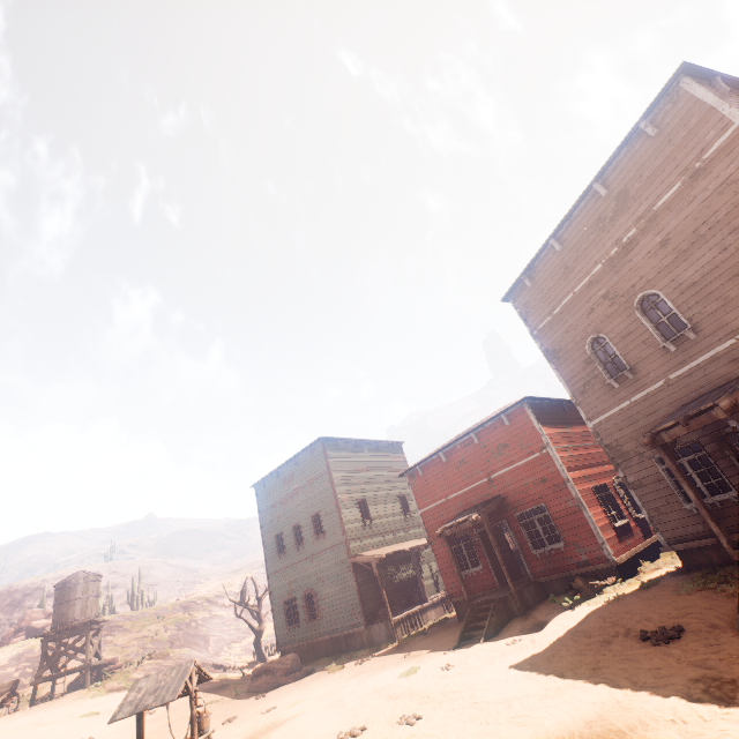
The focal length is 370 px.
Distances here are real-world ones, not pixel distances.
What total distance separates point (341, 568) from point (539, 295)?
17026mm

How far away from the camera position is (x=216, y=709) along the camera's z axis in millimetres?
15219

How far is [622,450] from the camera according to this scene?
39.0ft

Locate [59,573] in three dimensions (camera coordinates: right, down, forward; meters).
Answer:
(-53.46, 35.14, 63.72)

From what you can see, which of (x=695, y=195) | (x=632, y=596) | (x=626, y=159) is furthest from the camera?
(x=626, y=159)

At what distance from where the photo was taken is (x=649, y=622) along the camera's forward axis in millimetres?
8242

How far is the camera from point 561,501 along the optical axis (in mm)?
13656

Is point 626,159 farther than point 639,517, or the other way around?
point 639,517

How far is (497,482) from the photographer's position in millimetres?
15789

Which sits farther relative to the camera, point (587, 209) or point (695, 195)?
point (587, 209)

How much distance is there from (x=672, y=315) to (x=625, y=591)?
12.7 metres

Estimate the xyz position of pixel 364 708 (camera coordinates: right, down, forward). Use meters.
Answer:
(-0.13, 8.64, 9.42)

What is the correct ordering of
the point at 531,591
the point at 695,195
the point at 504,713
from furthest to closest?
the point at 531,591, the point at 695,195, the point at 504,713

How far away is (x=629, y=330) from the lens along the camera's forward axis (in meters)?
11.3

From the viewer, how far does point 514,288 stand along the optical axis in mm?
15406

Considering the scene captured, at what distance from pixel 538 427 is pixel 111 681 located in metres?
29.4

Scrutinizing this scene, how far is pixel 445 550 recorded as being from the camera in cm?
1761

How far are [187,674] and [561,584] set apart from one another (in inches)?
485

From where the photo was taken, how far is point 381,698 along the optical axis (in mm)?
9711

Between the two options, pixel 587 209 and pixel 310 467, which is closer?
pixel 587 209

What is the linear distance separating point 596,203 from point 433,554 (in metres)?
16.2

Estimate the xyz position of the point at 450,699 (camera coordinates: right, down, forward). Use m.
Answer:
(1.81, 7.33, 8.22)

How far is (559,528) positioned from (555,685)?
24.4 ft
